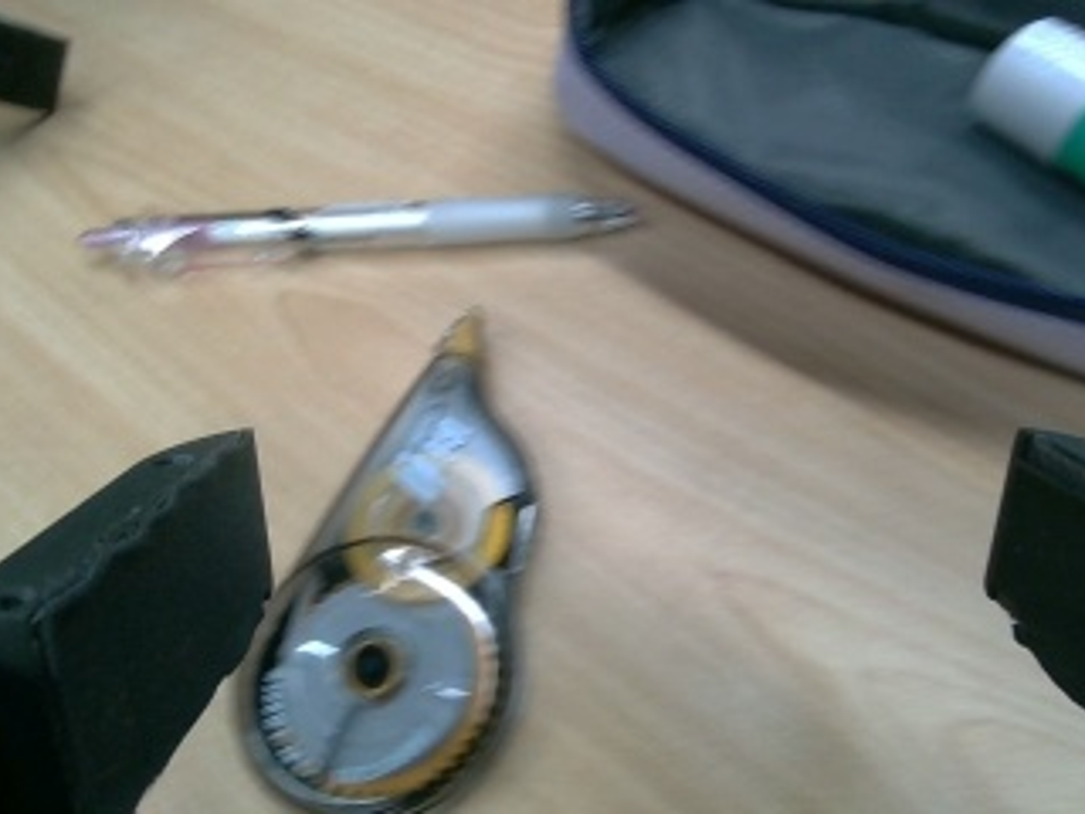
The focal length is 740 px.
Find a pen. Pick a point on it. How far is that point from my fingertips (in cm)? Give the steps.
Where the fingertips would meet: at (623, 449), depth ≈ 11.2 cm
Pen: at (167, 245), depth ≈ 19.3 cm
Ahead = object depth - fingertip depth = 19.3 - 11.2 = 8.1 cm
Right of the fingertips ≈ -11.3 cm
Down from the fingertips ≈ -4.9 cm
Straight-line distance = √(ahead² + right² + down²) = √(8.1² + (-11.3)² + (-4.9)²) = 14.7 cm
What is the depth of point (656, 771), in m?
0.13
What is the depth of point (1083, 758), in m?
0.12
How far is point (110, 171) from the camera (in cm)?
22.1
